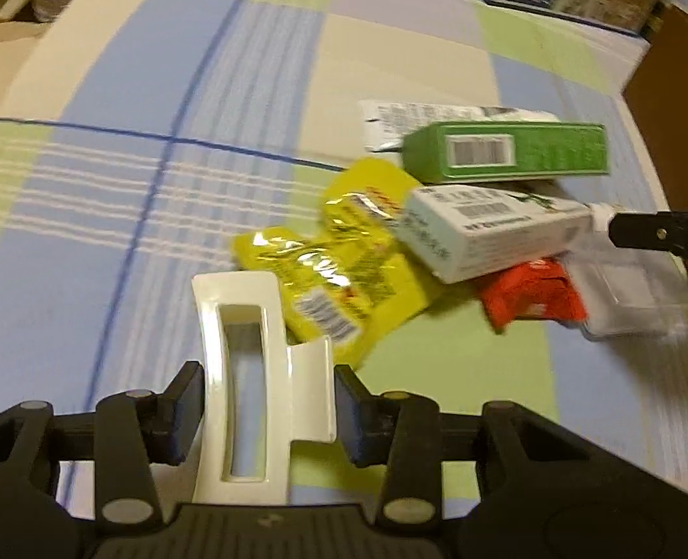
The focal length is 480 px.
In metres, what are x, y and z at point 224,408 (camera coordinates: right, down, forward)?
(-0.038, 0.042, 0.148)

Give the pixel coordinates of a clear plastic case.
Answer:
(629, 293)

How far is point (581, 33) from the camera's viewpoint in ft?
1.543

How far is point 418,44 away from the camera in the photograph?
1.186 feet

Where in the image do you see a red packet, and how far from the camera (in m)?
(532, 293), 0.239 m

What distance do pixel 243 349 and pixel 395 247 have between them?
0.092 m

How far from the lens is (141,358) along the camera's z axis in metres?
0.194

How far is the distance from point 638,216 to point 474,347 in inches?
4.57

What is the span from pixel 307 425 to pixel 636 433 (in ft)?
0.669

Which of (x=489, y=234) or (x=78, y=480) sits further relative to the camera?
(x=489, y=234)

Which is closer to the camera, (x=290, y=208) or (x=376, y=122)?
(x=290, y=208)

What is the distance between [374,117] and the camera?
0.298 meters

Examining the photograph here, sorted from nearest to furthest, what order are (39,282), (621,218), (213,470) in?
(213,470), (39,282), (621,218)

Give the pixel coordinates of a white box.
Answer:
(481,229)

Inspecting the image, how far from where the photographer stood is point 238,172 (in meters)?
0.256

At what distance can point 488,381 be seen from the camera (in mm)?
229

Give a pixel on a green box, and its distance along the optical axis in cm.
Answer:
(507, 147), 23.6 cm

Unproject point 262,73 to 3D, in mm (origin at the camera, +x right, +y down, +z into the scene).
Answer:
(-52, -139, 301)

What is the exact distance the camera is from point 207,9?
327 mm

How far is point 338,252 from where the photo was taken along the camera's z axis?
229mm

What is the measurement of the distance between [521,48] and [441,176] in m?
0.273
